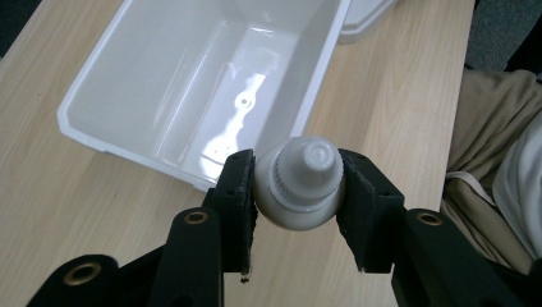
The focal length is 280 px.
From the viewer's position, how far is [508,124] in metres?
0.38

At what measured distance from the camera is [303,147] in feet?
0.25

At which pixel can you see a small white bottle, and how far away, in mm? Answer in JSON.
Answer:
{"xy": [301, 184], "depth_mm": 80}

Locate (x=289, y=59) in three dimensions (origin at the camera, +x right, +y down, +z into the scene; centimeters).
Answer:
(2.3, -12.0, 35.2)

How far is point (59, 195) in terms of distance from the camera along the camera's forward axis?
328 millimetres

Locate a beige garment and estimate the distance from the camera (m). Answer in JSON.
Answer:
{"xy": [491, 159], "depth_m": 0.382}

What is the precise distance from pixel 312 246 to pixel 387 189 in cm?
22.8

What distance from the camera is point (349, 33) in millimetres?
339

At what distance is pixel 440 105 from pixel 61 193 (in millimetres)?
456

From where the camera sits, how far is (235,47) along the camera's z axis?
1.192 ft

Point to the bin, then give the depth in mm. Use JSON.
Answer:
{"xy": [192, 82], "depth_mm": 355}

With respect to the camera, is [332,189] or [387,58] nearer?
[332,189]

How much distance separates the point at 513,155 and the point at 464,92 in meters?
0.10

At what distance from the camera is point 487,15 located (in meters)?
1.10

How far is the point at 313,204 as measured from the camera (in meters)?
0.09

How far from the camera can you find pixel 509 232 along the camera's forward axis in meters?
0.34

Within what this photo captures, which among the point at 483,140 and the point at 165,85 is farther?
the point at 483,140

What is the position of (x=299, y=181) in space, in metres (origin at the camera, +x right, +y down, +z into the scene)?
(0.008, 0.008, 0.080)

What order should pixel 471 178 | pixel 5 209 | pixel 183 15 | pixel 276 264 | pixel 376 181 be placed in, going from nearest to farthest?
pixel 376 181 < pixel 276 264 < pixel 183 15 < pixel 5 209 < pixel 471 178

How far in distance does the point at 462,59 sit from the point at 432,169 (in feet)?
0.48
